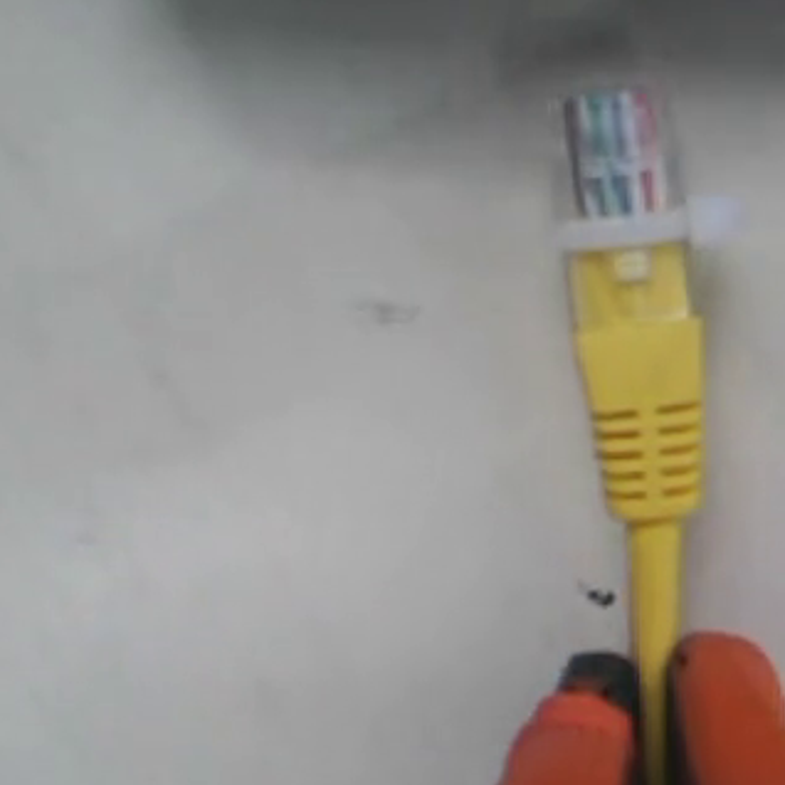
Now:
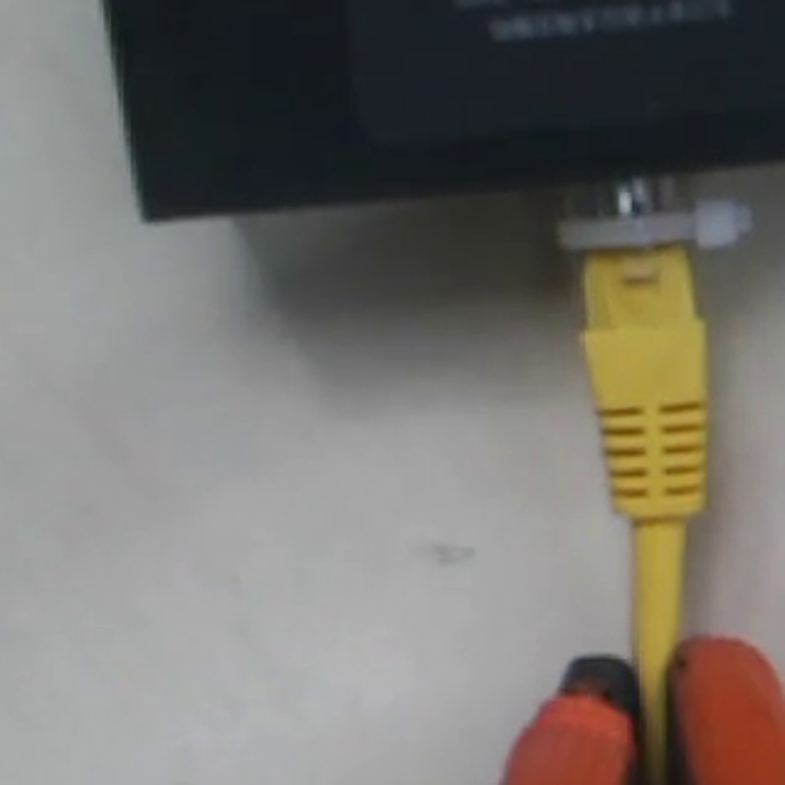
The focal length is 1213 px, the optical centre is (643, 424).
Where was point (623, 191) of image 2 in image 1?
moved
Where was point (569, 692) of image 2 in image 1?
on the gripper
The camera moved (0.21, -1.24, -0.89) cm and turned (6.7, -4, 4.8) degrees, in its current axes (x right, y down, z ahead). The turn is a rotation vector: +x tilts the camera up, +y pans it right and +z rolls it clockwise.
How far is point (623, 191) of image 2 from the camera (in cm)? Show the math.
Match in image 1: it moved, so can't triangulate
Estimated depth: about 11.0 cm
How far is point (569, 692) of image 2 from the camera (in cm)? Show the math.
Match in image 1: it moves with the camera, so can't triangulate
Estimated depth: about 10.6 cm
